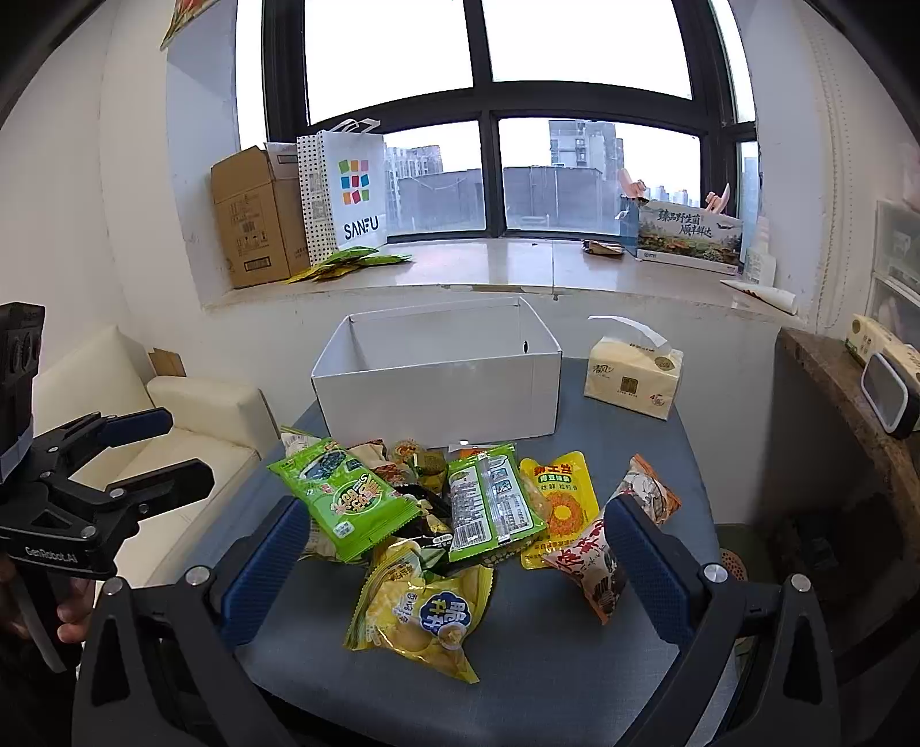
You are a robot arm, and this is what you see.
Would you say the white box located at (x=439, y=374) is wider than 160 millimetres? Reply YES or NO. YES
Does the green packet located at (x=349, y=501) or the white box located at (x=439, y=374) sit farther from the camera? white box
